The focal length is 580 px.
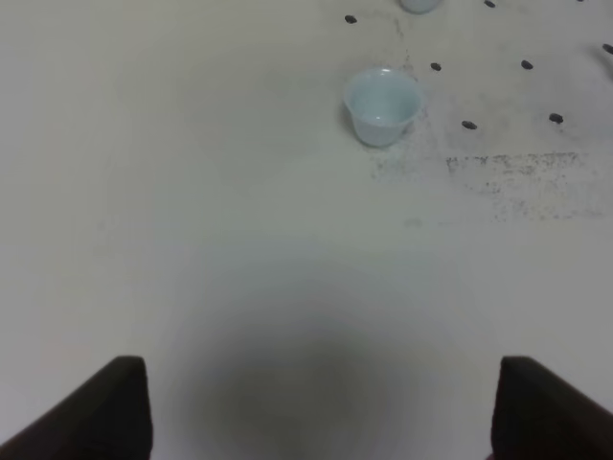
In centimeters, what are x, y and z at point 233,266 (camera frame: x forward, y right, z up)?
(38.9, -4.8, -2.7)

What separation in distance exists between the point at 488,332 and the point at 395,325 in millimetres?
58

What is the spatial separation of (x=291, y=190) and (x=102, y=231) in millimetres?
134

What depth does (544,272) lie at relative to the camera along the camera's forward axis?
0.39 metres

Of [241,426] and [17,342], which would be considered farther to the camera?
[17,342]

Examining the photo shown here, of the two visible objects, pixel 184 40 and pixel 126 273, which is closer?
pixel 126 273

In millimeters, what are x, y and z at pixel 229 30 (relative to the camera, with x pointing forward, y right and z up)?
(519, -67, 174)

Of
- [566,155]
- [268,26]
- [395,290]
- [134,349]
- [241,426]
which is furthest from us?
[268,26]

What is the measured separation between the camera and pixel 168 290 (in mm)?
378

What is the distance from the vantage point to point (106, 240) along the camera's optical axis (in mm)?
397

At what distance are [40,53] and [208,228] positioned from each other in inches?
9.23

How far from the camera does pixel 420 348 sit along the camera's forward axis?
0.36 meters

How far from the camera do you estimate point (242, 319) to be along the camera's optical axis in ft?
1.21

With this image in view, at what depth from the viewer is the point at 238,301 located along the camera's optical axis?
1.232 ft

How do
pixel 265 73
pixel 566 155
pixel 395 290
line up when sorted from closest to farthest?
pixel 395 290
pixel 566 155
pixel 265 73

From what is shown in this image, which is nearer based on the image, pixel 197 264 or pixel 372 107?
pixel 197 264

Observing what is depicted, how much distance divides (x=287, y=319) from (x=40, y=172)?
8.41 inches

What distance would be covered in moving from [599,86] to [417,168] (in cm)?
18.1

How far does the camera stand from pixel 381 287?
1.257 feet

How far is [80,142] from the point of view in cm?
44.4

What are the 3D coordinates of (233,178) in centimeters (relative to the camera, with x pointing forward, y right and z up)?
(43.0, -5.3, 3.6)

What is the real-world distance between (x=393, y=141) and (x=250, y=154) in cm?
10.9

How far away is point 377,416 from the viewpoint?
0.34 metres
